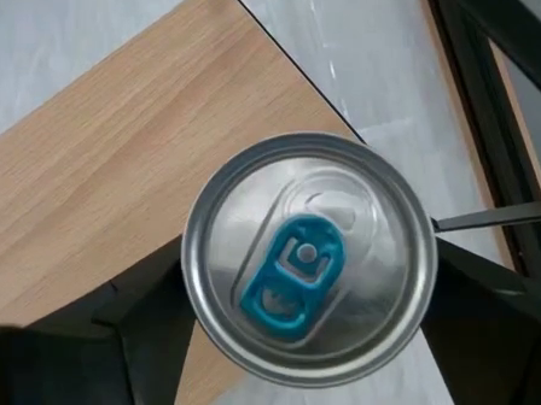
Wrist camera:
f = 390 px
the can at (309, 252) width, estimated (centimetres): 5.1
